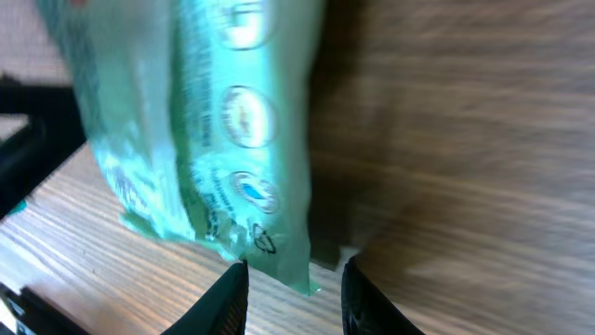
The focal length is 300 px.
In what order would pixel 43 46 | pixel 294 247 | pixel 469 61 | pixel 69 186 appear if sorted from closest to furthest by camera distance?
pixel 469 61, pixel 294 247, pixel 43 46, pixel 69 186

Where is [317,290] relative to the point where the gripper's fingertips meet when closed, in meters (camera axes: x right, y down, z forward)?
(0.009, 0.010, 0.015)

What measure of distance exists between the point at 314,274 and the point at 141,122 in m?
0.074

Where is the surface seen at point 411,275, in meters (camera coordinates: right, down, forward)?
(0.034, 0.031, 0.086)

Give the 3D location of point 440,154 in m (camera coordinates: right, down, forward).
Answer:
(0.033, -0.003, 0.068)

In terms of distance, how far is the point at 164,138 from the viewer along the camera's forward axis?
7.8 centimetres

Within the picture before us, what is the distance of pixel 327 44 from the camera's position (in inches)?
2.71

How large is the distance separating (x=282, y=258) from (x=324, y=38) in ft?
0.181

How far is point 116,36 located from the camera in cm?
7.2

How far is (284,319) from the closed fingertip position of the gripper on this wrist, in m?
0.046

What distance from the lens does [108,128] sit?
0.280 feet

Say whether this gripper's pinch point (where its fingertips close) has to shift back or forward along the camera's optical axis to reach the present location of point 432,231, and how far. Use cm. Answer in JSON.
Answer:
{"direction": "back", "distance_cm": 1.8}

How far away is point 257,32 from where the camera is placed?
54 millimetres

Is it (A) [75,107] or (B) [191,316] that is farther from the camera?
(A) [75,107]

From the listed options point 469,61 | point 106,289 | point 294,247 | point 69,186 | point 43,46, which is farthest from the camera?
point 106,289

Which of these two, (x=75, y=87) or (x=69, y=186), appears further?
(x=69, y=186)

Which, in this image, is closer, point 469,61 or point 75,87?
point 469,61

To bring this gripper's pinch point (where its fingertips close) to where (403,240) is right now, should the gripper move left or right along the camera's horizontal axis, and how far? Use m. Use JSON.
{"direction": "right", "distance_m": 0.030}

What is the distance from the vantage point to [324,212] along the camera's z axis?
0.091 metres

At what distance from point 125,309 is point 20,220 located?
0.131 metres

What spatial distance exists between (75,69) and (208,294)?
7.0cm

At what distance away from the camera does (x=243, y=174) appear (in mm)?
70

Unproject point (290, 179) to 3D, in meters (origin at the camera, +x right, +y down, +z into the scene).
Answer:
(-0.001, 0.003, 0.067)

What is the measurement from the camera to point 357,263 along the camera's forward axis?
3.71 inches

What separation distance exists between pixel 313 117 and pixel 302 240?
0.032 m

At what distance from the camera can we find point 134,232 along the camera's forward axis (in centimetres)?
16.2

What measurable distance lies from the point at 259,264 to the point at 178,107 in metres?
0.047
